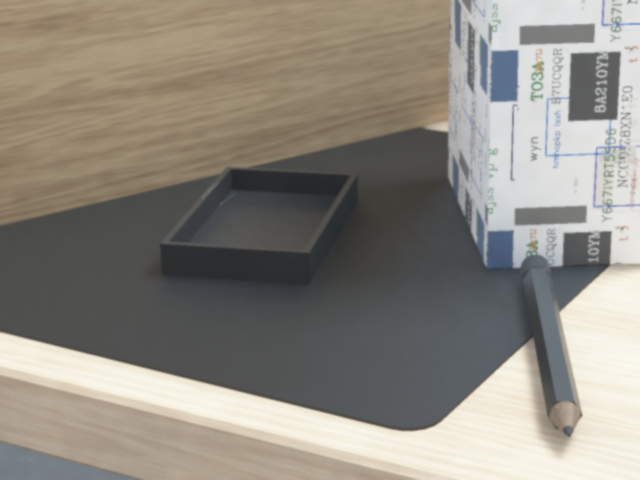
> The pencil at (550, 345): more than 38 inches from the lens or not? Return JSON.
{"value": false}
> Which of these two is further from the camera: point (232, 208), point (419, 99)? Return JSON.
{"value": "point (419, 99)"}
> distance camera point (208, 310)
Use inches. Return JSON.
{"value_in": 21.9}
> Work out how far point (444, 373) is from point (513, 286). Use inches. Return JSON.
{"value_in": 3.1}
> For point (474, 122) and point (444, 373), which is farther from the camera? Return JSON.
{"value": "point (474, 122)"}
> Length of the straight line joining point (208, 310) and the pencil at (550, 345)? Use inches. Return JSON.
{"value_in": 4.9}
